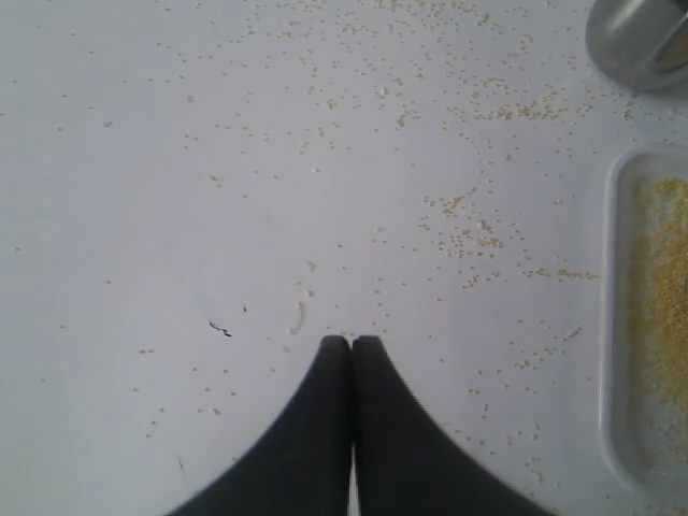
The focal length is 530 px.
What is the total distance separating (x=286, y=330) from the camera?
0.294 m

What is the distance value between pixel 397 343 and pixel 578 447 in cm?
10.6

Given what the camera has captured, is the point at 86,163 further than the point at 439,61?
No

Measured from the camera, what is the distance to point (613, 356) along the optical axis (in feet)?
0.947

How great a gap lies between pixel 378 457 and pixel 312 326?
0.225 metres

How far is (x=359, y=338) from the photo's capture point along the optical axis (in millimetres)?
291

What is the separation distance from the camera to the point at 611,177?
1.030ft

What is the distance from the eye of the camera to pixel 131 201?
0.316m

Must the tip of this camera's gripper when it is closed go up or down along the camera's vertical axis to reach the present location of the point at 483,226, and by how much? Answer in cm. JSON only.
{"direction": "up", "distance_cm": 3.6}

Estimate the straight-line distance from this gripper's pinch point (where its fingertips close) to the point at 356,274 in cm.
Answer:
18.5

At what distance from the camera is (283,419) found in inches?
3.25

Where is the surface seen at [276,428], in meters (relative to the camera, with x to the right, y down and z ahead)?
(-0.010, 0.029, 0.080)

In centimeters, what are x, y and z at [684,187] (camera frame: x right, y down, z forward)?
(20.2, -2.7, 31.6)

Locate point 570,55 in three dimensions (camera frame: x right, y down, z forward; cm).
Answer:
(14.7, -11.5, 34.5)

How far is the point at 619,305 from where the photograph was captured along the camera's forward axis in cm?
29.7

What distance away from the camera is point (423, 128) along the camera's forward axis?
0.331 metres

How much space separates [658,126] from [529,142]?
0.264ft

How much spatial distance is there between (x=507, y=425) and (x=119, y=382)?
0.681 feet

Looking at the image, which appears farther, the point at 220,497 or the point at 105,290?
the point at 105,290

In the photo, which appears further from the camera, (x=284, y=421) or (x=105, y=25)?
(x=105, y=25)

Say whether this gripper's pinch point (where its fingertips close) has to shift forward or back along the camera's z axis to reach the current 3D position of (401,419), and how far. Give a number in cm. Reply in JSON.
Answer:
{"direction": "back", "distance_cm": 3.8}

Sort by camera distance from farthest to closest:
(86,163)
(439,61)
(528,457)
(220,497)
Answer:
(439,61) > (86,163) > (528,457) > (220,497)

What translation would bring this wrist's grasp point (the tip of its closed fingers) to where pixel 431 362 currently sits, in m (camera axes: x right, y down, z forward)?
(0.047, 0.038, 0.170)

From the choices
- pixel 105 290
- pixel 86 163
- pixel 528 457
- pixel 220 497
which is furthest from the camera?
pixel 86 163

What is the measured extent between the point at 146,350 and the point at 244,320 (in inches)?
2.15

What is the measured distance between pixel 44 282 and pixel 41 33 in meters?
0.168

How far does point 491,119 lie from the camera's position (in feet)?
1.091
